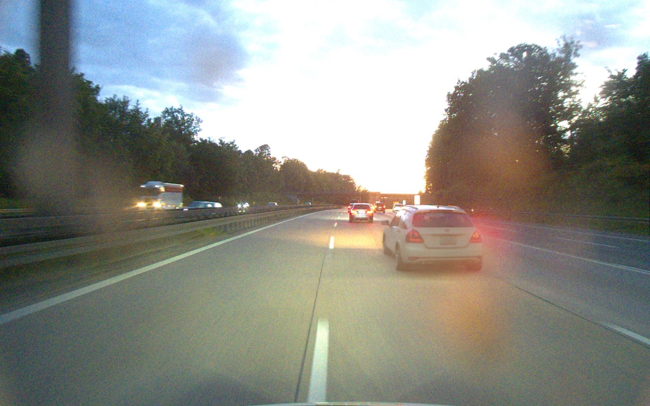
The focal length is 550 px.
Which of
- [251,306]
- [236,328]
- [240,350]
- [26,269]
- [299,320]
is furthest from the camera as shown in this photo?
[26,269]

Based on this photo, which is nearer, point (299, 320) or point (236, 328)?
point (236, 328)

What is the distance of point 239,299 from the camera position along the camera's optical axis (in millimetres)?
8385

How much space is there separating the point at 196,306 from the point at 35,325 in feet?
6.87

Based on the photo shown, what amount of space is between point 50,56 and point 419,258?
27.9 ft

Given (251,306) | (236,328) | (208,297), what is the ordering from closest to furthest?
(236,328), (251,306), (208,297)

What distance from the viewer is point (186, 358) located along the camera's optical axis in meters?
5.28

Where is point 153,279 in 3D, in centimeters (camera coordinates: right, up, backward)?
(-342, -146, -1054)

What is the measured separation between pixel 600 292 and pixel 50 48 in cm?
1159

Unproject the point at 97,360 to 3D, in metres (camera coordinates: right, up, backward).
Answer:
(-2.21, -1.46, -5.18)

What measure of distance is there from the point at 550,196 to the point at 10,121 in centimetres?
6352

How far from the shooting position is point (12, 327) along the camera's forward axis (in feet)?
21.4

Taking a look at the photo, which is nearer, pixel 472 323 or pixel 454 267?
pixel 472 323

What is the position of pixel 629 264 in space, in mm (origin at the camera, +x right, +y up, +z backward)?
(7715, -1582, -14093)

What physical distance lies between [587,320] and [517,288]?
8.41 feet

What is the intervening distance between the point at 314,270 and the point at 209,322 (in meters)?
5.49

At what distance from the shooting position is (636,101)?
6370 centimetres

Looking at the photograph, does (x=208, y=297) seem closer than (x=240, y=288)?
Yes

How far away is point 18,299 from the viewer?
8277mm

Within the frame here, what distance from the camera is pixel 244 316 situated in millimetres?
7143

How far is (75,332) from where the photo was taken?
628 cm

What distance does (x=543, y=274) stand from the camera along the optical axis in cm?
1183

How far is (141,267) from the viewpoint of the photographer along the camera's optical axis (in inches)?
489
